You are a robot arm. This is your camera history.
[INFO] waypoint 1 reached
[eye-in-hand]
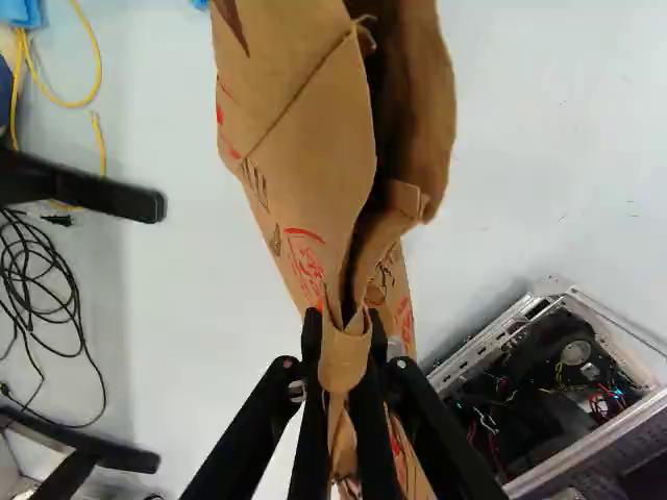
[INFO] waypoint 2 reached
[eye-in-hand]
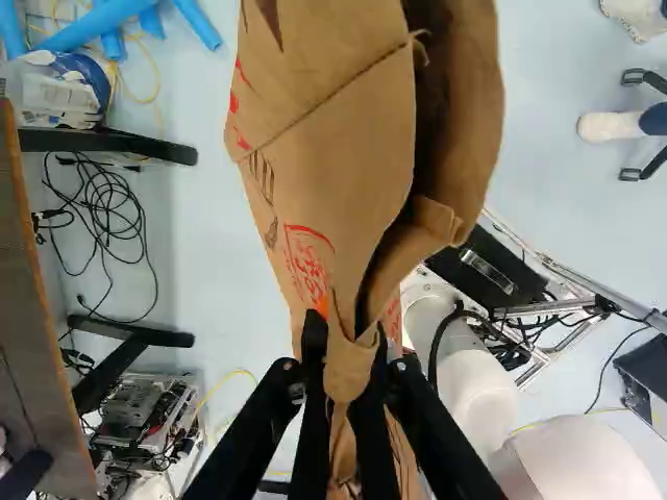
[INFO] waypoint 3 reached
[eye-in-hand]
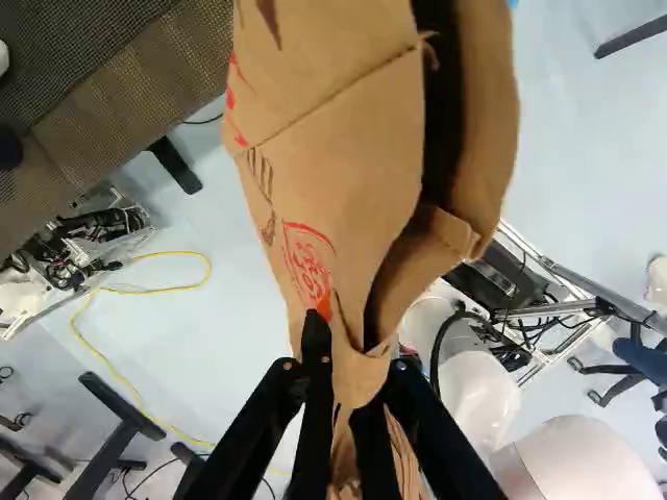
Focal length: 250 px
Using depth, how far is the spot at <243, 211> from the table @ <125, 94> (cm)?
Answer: 69.7 centimetres
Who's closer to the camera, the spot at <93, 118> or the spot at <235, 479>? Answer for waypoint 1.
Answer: the spot at <235, 479>
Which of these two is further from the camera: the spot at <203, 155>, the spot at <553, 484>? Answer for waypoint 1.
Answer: the spot at <203, 155>
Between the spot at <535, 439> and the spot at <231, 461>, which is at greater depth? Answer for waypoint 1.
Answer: the spot at <535, 439>
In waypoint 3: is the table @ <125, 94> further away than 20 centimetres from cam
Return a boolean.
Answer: true
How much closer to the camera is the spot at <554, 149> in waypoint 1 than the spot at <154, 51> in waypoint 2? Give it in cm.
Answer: 36.0 centimetres
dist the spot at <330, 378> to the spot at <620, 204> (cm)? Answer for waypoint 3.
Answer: 156.3 centimetres
